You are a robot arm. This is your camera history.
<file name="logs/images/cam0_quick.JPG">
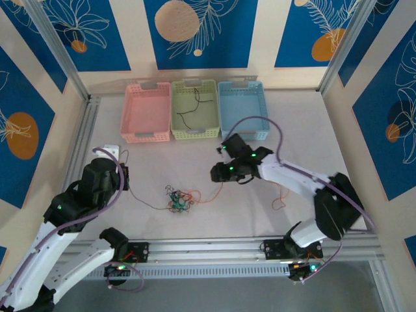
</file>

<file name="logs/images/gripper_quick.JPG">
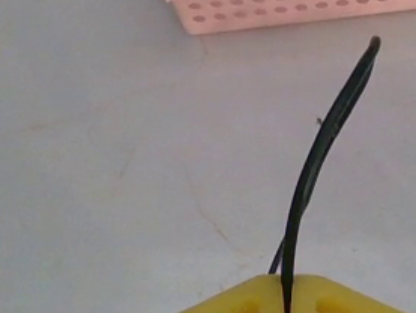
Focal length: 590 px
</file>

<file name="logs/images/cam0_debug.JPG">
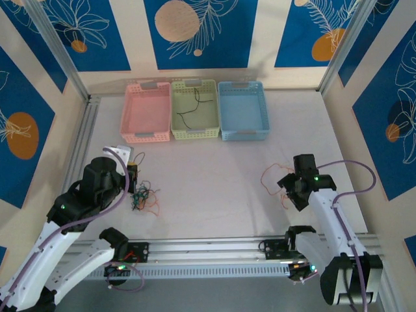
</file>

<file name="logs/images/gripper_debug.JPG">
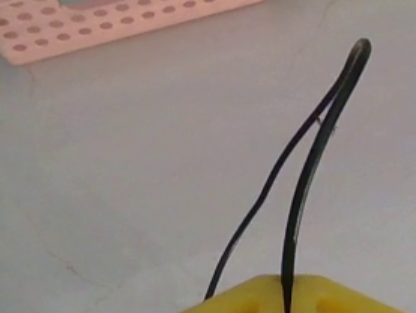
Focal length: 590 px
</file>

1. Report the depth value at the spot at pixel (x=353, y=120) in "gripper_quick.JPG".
About 39.1 cm.
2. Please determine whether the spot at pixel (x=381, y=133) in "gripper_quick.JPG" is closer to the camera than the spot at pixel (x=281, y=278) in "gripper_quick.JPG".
No.
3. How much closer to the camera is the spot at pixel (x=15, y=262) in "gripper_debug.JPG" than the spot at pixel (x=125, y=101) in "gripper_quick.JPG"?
5.9 cm.
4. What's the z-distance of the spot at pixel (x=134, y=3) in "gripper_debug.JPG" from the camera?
About 38.8 cm.
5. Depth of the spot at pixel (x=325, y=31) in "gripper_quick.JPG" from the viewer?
About 42.4 cm.
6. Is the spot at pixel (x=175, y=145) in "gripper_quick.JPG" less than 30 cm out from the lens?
No.
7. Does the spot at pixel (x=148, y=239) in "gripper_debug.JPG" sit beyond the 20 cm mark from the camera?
Yes.
